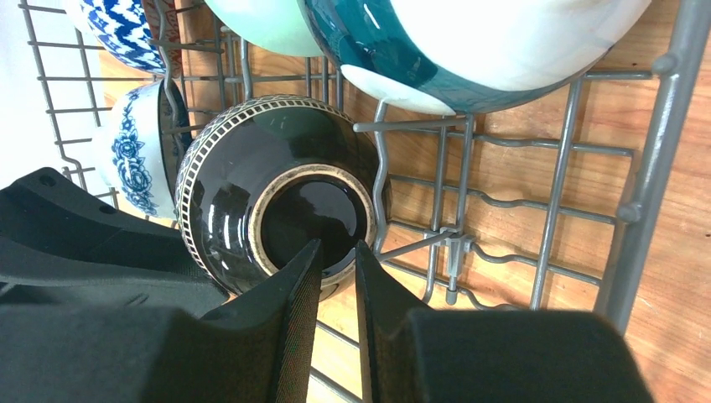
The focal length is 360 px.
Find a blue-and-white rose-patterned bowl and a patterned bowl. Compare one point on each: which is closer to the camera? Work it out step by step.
Blue-and-white rose-patterned bowl: pixel (139, 153), depth ≈ 24.9 cm
Patterned bowl: pixel (124, 20), depth ≈ 22.5 cm
Depths: 22.5 < 24.9
Closer: patterned bowl
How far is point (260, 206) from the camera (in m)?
0.150
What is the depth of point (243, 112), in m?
0.167
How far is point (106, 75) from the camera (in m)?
0.461
